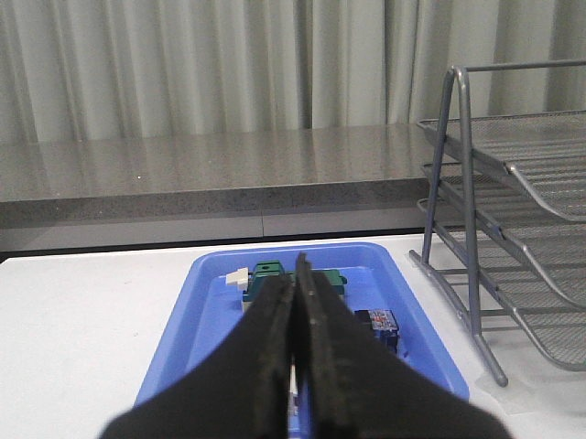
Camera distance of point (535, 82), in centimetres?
Its depth is about 132.7 cm.
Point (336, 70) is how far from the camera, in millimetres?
The depth is 1285 mm.
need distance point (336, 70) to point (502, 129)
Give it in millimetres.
approx 727 mm
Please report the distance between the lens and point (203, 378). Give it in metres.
Depth: 0.071 m.
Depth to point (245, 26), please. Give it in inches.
It's roughly 47.6 in from the lens.
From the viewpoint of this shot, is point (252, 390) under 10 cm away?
Yes.
